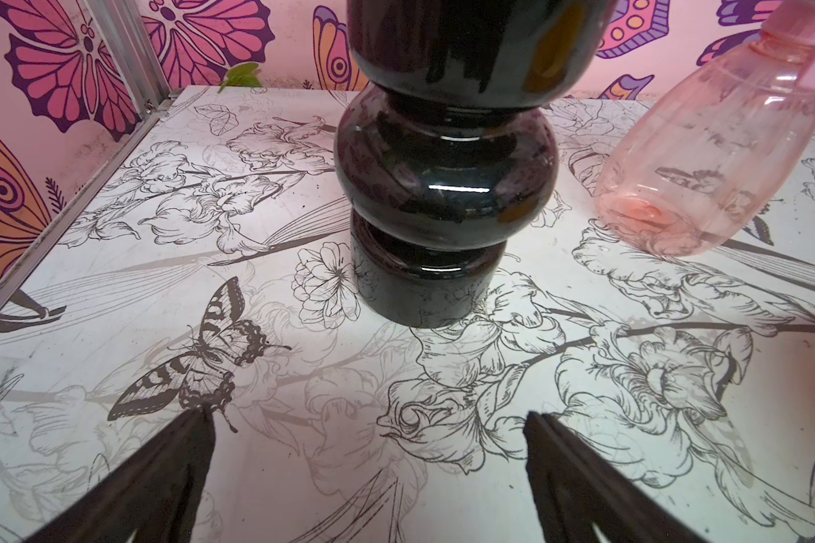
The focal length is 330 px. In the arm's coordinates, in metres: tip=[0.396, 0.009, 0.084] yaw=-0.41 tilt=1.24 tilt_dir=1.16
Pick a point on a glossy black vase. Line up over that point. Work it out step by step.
Glossy black vase: at (474, 32)
Where the gripper would land: (367, 485)
Offset right in the image ≈ 0.029 m
Offset up in the image ≈ 0.071 m
Image right, in the arm's axes = (cos(yaw), sin(yaw)) = (cos(-0.41), sin(-0.41)) = (0.917, -0.399)
Image up, in the arm's axes = (-sin(yaw), cos(yaw)) = (0.399, 0.917)
Move = offset right * image right + offset up * image up = 0.029 * (0.917, -0.399) + 0.071 * (0.399, 0.917) = (0.055, 0.054) m
Target = tip + move = (0.396, 0.009) + (0.055, 0.054) = (0.451, 0.063) m
Length of the move = sqrt(0.055^2 + 0.054^2) = 0.077 m
Lined up already (within 0.02 m)? 0.077 >= 0.02, so no
